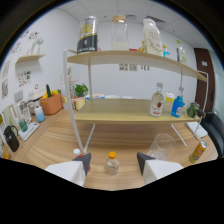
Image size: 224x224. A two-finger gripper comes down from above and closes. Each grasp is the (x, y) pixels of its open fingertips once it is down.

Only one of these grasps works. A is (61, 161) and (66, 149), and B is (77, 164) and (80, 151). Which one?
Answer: B

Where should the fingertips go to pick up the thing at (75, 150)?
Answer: [[73, 160], [85, 155]]

